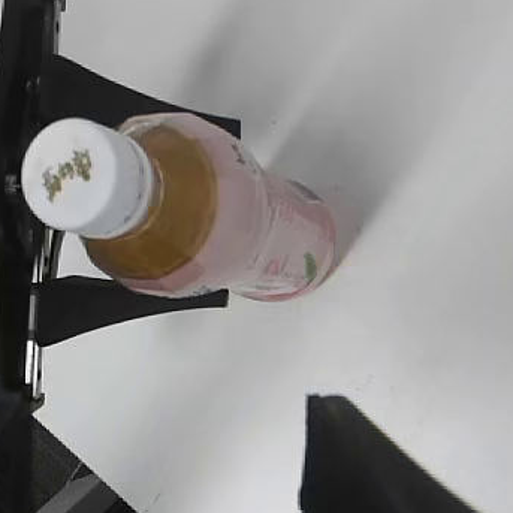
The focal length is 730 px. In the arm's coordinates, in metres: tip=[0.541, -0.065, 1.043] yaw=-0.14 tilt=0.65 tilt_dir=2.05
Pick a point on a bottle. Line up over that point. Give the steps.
Bottle: pixel (177, 213)
Spot straight below the gripper: (376, 393)
Offset right in the picture ~ -0.040 m
Offset up in the picture ~ 0.064 m
Picture right, in the arm's axes = (cos(yaw), sin(yaw)) = (cos(-0.14), sin(-0.14)) = (0.990, -0.140)
Picture up, in the arm's axes = (-sin(yaw), cos(yaw)) = (0.140, 0.990)
Move = offset right * picture right + offset up * picture up = -0.040 * (0.990, -0.140) + 0.064 * (0.140, 0.990) = (-0.031, 0.069) m
Target = tip + move = (0.541, -0.065) + (-0.031, 0.069) = (0.510, 0.004) m
Distance to move = sqrt((-0.031)**2 + 0.069**2) = 0.076 m
Lined up to begin with (within 0.02 m)? 0.076 >= 0.02, so no
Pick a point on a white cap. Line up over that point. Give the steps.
White cap: pixel (87, 175)
Spot straight below the gripper: (376, 393)
Offset right in the picture ~ -0.052 m
Offset up in the picture ~ 0.068 m
Picture right, in the arm's axes = (cos(yaw), sin(yaw)) = (cos(-0.14), sin(-0.14)) = (0.990, -0.140)
Picture up, in the arm's axes = (-sin(yaw), cos(yaw)) = (0.140, 0.990)
Move = offset right * picture right + offset up * picture up = -0.052 * (0.990, -0.140) + 0.068 * (0.140, 0.990) = (-0.042, 0.075) m
Target = tip + move = (0.541, -0.065) + (-0.042, 0.075) = (0.499, 0.010) m
Distance to move = sqrt((-0.042)**2 + 0.075**2) = 0.086 m
Lined up to begin with (within 0.02 m)? 0.086 >= 0.02, so no
